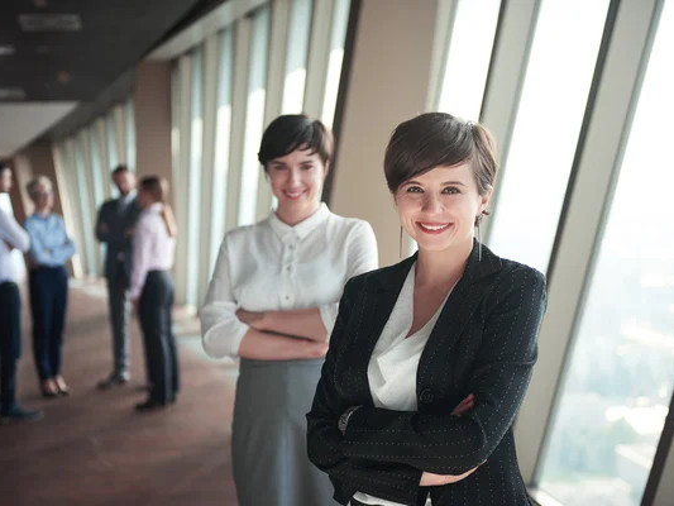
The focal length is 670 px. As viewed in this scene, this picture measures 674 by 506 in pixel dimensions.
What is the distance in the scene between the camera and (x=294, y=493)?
7.02 ft

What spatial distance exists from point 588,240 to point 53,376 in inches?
200

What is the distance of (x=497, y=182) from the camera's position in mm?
3701

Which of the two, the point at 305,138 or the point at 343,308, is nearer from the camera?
the point at 343,308

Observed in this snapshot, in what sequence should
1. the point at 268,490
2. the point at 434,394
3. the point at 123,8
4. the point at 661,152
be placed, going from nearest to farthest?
the point at 434,394, the point at 268,490, the point at 661,152, the point at 123,8

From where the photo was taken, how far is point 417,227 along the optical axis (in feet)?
4.81

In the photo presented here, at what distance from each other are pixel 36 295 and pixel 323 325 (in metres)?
4.54

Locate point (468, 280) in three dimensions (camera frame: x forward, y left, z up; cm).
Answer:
(145, -28, -6)

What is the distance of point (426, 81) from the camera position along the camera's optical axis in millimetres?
3705

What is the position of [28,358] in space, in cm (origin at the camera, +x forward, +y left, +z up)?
(766, 354, -121)

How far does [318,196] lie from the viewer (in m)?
2.32

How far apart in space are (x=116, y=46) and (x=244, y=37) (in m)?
2.03

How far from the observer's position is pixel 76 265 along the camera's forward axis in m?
19.9

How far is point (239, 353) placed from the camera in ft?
7.20

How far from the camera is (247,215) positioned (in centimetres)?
830

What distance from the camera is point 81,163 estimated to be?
18765mm

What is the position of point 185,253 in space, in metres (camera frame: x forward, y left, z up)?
(10.48, 2.38, -0.01)

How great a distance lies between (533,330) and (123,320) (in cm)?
567

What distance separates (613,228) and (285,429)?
1814 mm

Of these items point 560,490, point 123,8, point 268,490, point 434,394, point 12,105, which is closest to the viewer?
point 434,394

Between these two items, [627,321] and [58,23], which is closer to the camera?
[627,321]

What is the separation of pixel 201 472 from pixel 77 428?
4.71 feet

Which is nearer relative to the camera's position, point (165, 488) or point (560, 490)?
point (560, 490)
